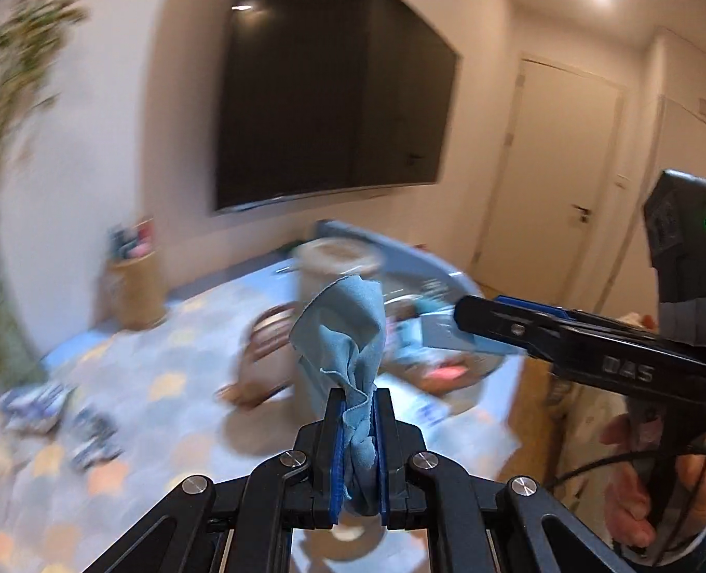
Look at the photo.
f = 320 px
Prompt: Say how much deeper point (460, 84) sits than point (188, 232). Measure in mm.
Response: 641 mm

Prompt: Could you figure out which of point (214, 317) and point (467, 180) is farther away?
Response: point (467, 180)

Prompt: Find the depth of point (250, 153). Measure in mm.
Response: 461 mm

Prompt: Point (304, 534) vs point (533, 239): is the first one nearer the camera? (yes/no)
Response: yes

Prompt: Can you measure point (467, 180) to point (533, 239)? Measure in mm.
Response: 961 mm

Prompt: how far between point (460, 84) and point (214, 317)
Measure in mm.
Response: 1374 mm

